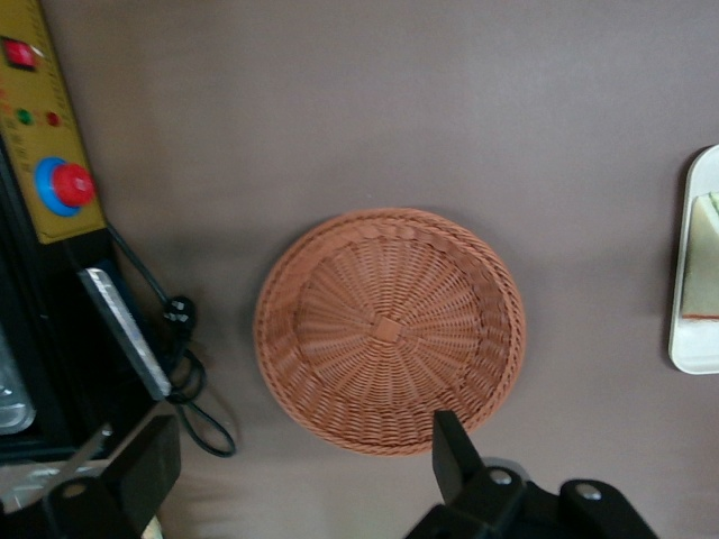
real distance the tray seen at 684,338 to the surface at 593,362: 0.102 m
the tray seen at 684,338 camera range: 0.503 m
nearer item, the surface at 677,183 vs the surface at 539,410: the surface at 677,183
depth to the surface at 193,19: 0.437 m
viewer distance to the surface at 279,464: 0.591 m
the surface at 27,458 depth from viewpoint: 0.454 m
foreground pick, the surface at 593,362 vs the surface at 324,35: the surface at 324,35
